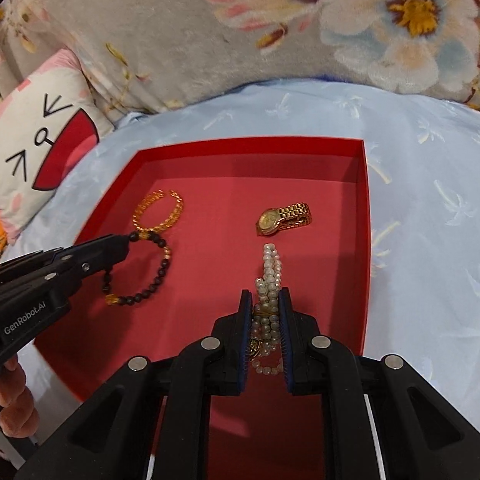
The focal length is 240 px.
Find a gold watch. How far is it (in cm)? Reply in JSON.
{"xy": [283, 217], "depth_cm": 18.1}
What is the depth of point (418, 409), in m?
0.045
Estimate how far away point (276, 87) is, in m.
0.298
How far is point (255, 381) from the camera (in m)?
0.133
